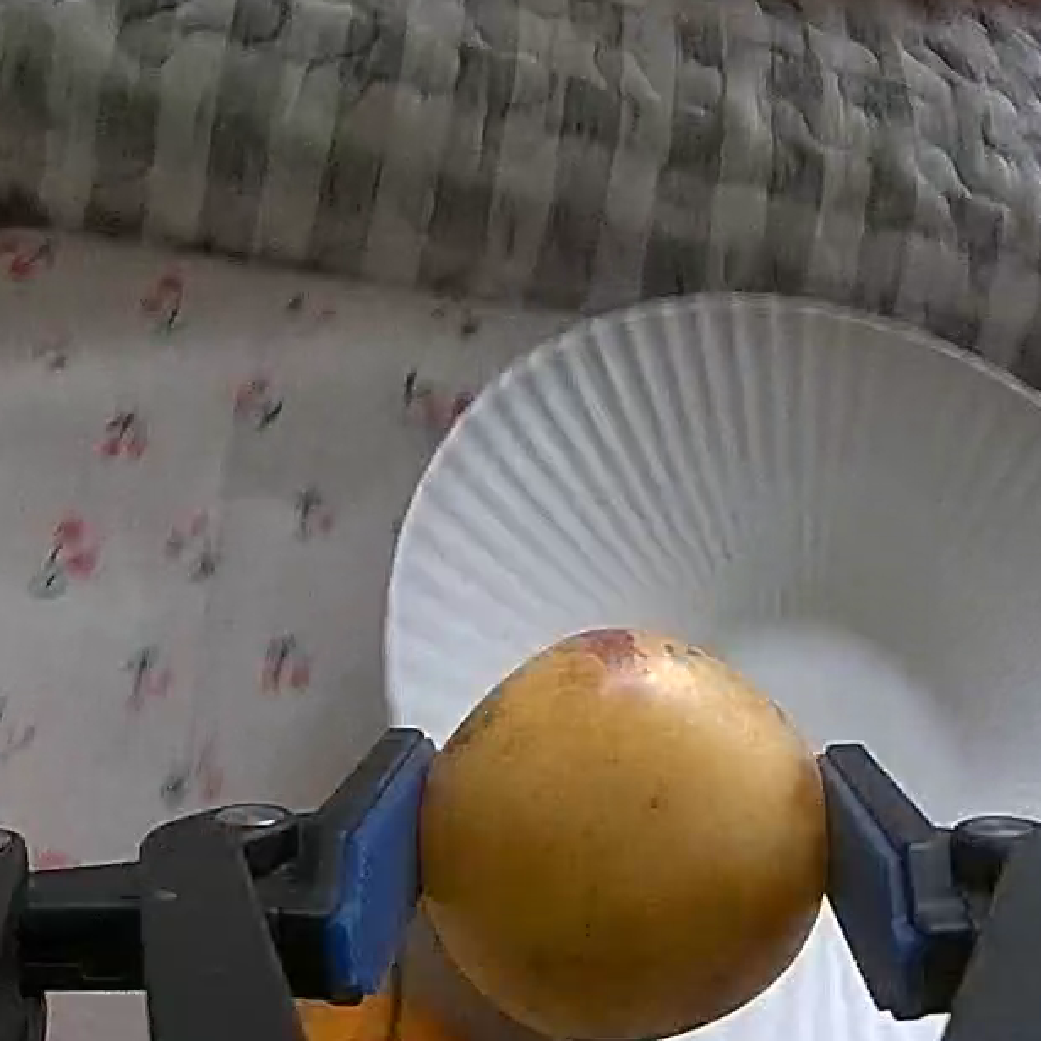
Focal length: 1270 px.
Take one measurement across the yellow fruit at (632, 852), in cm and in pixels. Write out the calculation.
True size: about 4.6 cm
Endpoints: (473, 713), (775, 977)
Size in the image = sqrt((775 - 473)^2 + (977 - 713)^2) = 401 px
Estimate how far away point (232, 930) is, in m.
0.083
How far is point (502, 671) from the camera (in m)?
0.244
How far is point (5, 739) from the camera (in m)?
0.231
